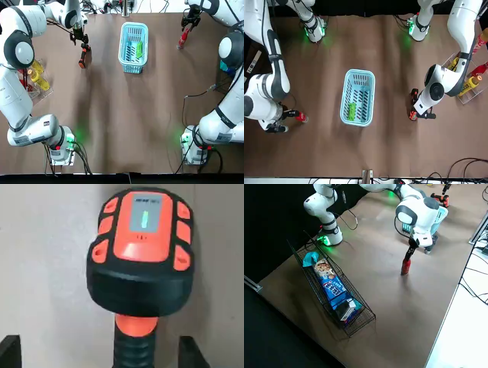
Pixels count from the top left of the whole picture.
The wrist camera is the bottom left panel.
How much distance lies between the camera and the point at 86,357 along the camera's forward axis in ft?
0.98

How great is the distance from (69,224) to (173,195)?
0.10m

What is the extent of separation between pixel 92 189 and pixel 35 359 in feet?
0.65

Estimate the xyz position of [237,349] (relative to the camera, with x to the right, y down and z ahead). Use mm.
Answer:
(112, 71, 269)

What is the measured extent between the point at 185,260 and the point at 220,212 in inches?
3.51

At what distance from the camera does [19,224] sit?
0.25 meters

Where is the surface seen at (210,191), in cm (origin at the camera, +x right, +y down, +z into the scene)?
(7.2, -6.9, 21.8)

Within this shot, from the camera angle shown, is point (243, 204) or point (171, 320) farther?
point (171, 320)

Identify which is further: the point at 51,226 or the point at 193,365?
the point at 51,226

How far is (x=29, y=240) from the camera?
25.5 cm

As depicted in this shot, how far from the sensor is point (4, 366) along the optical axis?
12.4 centimetres

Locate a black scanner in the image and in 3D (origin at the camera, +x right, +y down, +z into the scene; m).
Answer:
[140, 257], at (0.011, -0.011, 0.157)

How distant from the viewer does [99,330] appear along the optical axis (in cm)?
28.2

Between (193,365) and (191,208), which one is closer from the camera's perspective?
(193,365)

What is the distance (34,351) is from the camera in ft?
1.00

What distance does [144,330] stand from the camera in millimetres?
181

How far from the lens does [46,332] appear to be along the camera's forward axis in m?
0.29

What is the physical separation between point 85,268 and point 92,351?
0.308ft
